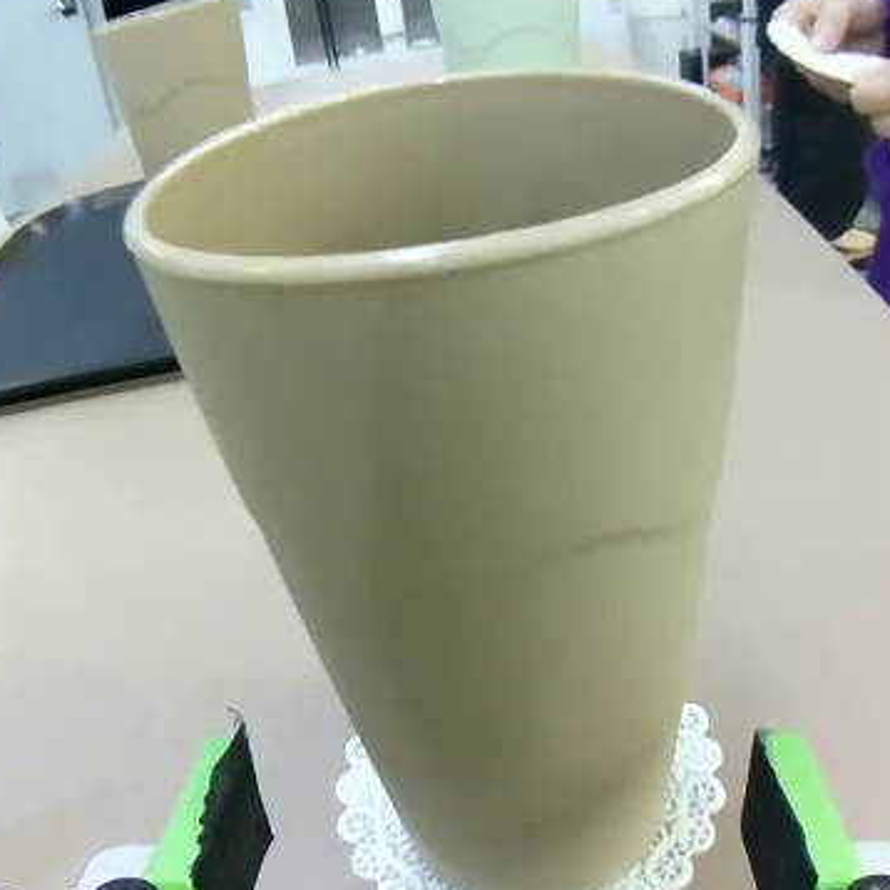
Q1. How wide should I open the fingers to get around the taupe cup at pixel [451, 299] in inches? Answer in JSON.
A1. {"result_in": 2.7}

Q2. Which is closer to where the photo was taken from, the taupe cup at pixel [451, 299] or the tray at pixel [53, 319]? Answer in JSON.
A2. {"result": "taupe cup"}

